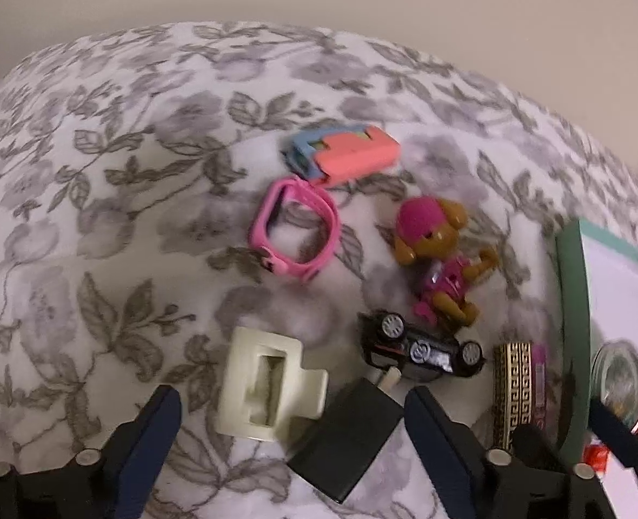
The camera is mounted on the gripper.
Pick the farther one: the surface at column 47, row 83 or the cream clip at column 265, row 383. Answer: Seen from the camera, of the surface at column 47, row 83 and the cream clip at column 265, row 383 the further one is the surface at column 47, row 83.
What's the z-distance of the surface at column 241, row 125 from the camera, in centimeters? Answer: Along the camera's viewing axis, the surface at column 241, row 125 is 24.3 cm out.
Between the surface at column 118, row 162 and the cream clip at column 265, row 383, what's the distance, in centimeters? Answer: The surface at column 118, row 162 and the cream clip at column 265, row 383 are 20.9 cm apart.
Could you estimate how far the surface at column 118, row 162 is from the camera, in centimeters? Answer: Seen from the camera, the surface at column 118, row 162 lies at a depth of 22.6 cm.
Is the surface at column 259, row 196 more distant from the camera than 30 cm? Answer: no
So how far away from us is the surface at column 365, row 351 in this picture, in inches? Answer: Looking through the camera, the surface at column 365, row 351 is about 6.1 in away.
